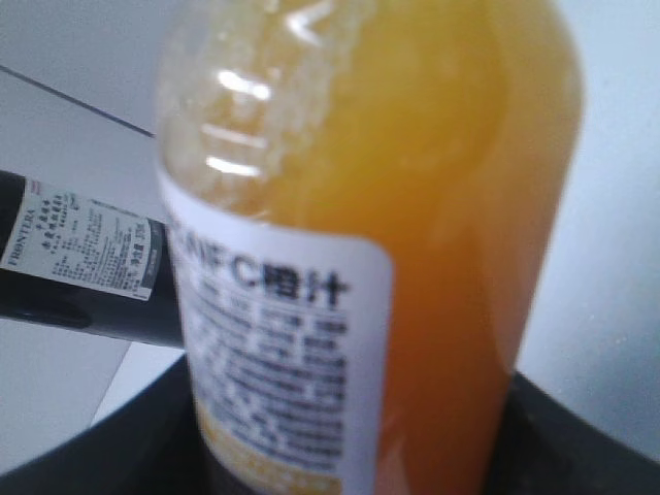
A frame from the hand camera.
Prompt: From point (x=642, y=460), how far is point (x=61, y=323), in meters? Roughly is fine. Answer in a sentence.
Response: A string stretched from point (x=642, y=460) to point (x=61, y=323) would measure 0.21 m.

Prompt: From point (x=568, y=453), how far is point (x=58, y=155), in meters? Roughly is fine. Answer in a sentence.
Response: A string stretched from point (x=568, y=453) to point (x=58, y=155) would measure 0.37 m.

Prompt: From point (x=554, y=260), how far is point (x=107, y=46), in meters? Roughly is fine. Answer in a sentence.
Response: A string stretched from point (x=554, y=260) to point (x=107, y=46) would measure 0.31 m.

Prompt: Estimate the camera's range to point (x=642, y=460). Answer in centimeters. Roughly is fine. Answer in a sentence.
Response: Seen from the camera, point (x=642, y=460) lies at a depth of 7 cm.

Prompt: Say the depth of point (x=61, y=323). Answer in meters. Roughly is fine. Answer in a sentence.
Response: Point (x=61, y=323) sits 0.21 m from the camera.

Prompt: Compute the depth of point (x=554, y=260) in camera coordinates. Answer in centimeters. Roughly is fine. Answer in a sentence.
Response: Measured from the camera, point (x=554, y=260) is 16 cm away.

